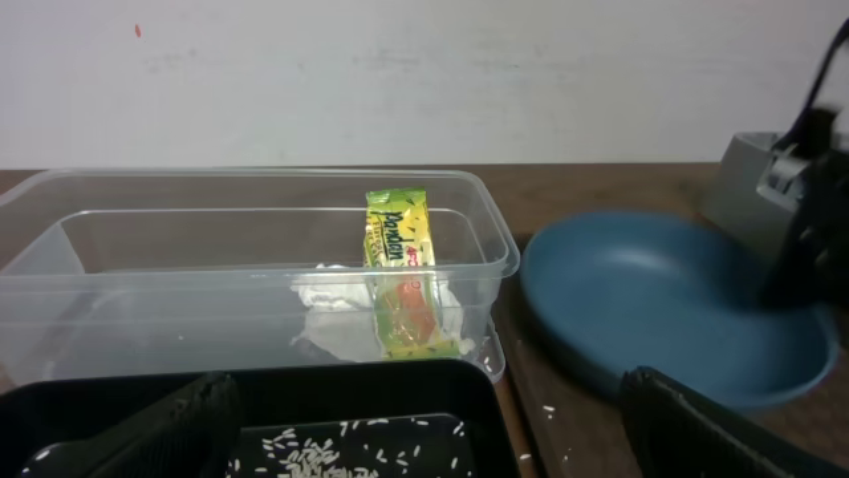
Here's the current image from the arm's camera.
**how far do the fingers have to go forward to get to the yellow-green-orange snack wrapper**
approximately 210 millimetres

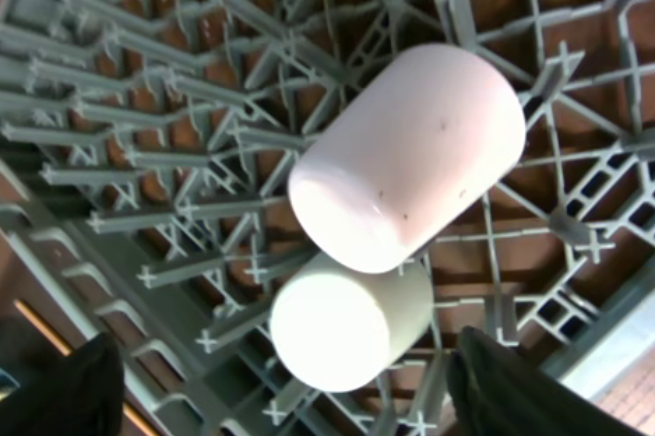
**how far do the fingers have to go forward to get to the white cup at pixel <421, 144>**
approximately 95 millimetres

